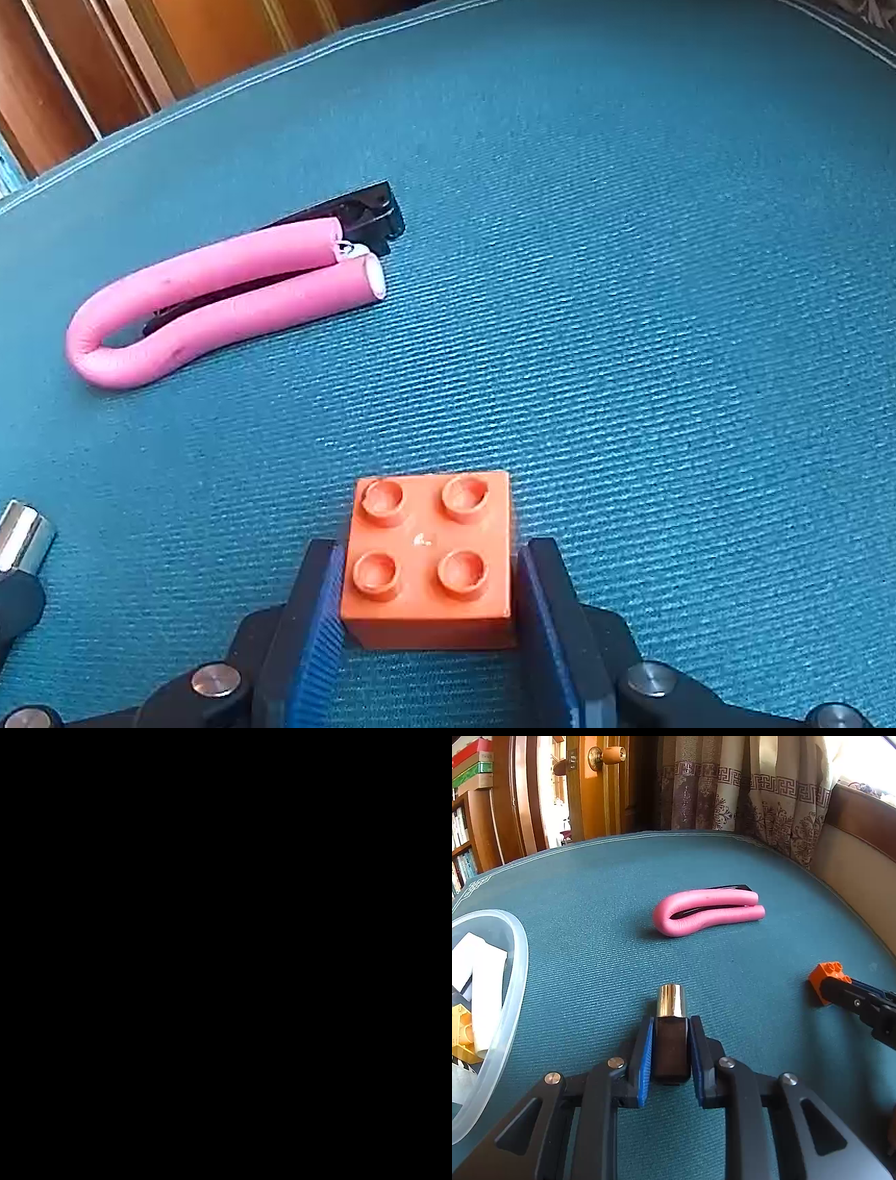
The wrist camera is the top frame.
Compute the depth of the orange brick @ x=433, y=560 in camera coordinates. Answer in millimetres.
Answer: 112 millimetres
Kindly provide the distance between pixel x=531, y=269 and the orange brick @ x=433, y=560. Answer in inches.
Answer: 4.1 inches
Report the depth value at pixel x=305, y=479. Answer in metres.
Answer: 0.160 metres
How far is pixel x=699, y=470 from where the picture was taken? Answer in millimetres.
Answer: 130 millimetres
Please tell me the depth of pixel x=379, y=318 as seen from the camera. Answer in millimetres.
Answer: 195 millimetres
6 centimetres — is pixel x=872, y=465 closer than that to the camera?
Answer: no
